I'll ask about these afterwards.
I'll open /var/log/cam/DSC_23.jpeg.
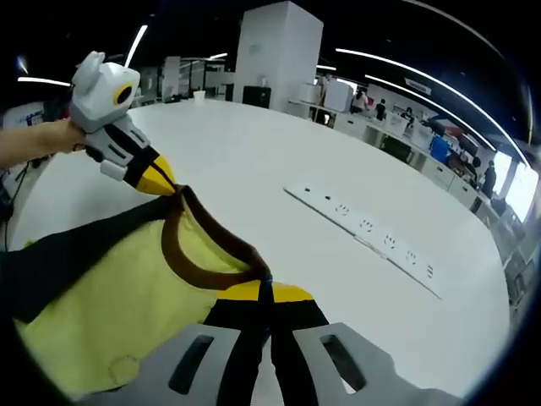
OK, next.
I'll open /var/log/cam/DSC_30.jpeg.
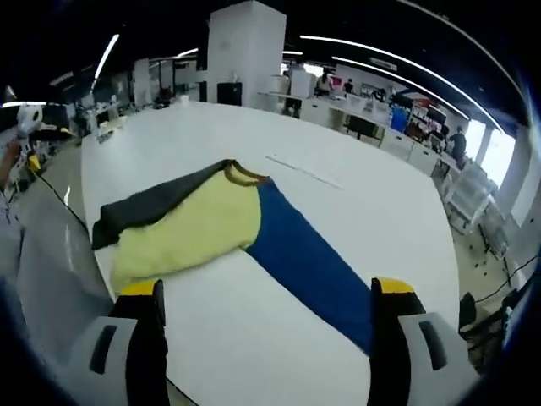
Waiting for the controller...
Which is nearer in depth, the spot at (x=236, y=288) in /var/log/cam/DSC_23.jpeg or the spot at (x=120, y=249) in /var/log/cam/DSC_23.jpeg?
spot at (x=236, y=288) in /var/log/cam/DSC_23.jpeg

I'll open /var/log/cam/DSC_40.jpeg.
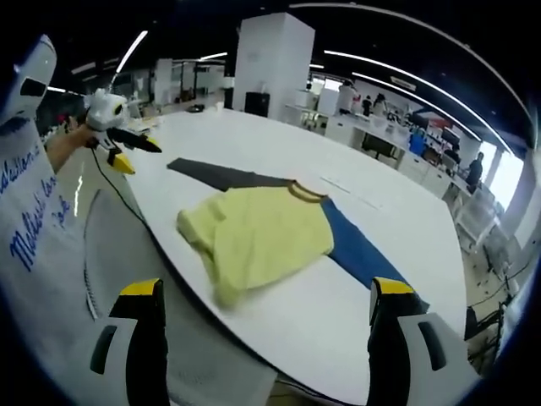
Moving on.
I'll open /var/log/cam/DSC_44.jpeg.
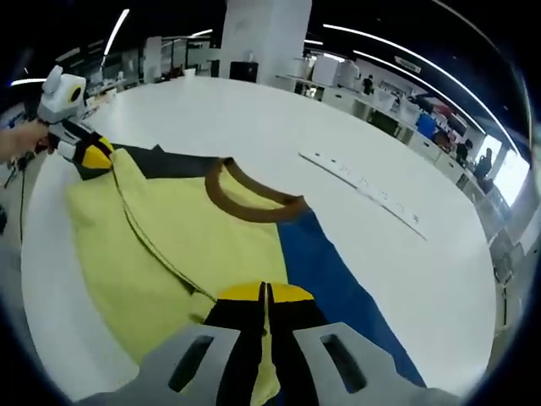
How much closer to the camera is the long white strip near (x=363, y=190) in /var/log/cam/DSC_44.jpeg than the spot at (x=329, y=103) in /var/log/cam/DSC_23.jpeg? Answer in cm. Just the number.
160.4

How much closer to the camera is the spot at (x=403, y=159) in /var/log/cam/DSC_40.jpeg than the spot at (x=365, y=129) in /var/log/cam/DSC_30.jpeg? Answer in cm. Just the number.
84.0

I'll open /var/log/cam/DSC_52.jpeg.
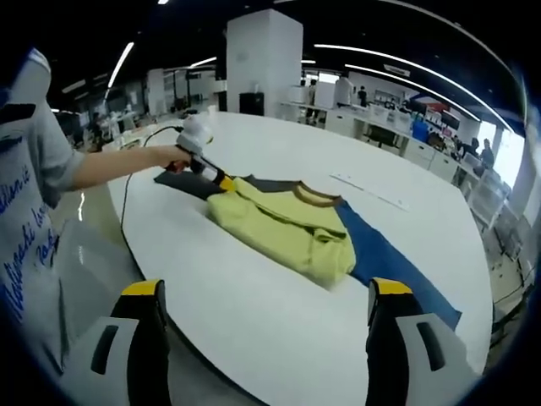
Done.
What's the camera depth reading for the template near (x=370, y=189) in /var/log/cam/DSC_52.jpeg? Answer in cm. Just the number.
50.8

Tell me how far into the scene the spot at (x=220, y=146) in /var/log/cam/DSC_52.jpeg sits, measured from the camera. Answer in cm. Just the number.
75.1

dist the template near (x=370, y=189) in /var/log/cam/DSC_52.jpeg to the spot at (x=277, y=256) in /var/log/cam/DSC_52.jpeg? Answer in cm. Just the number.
39.7

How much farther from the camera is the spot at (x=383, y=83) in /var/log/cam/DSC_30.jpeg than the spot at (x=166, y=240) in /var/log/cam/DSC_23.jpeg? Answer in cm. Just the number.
407.8

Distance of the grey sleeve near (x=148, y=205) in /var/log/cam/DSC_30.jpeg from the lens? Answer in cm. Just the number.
33.0

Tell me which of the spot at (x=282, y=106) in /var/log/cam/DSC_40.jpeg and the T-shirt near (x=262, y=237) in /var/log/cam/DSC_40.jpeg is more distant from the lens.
spot at (x=282, y=106) in /var/log/cam/DSC_40.jpeg

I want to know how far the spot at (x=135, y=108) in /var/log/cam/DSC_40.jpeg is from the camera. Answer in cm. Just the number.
394.1

